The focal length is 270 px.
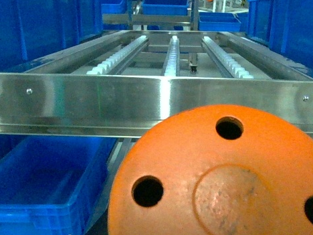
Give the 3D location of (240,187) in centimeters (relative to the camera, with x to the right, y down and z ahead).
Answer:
(2.1, 1.7, 6.5)

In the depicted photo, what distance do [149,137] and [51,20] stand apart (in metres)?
0.69

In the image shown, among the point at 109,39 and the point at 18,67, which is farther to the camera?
the point at 109,39

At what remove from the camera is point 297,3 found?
0.59 m

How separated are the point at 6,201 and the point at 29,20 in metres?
0.68

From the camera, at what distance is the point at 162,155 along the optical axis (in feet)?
0.24

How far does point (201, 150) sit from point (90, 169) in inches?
33.85

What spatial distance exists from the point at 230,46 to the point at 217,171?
3.309 feet

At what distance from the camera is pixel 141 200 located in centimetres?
7.5

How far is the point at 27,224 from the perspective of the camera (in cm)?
74.0

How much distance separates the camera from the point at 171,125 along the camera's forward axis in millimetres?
80

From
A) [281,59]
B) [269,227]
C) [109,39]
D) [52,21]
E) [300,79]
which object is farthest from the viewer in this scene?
[109,39]

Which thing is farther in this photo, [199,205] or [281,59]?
[281,59]

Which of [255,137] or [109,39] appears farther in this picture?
[109,39]

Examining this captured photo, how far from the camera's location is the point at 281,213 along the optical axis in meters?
0.06

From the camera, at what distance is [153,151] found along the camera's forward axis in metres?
0.07

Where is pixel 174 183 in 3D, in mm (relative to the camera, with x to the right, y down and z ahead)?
(5, 17, 69)

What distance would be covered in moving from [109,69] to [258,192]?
574mm

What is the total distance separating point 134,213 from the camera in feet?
0.22

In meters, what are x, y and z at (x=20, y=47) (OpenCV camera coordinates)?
(-0.258, -0.132, 0.526)

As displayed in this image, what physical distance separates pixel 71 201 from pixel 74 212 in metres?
0.04

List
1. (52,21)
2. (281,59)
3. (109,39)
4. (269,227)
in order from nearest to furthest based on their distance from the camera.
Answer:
(269,227) < (281,59) < (52,21) < (109,39)

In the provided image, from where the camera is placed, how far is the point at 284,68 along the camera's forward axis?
19.31 inches
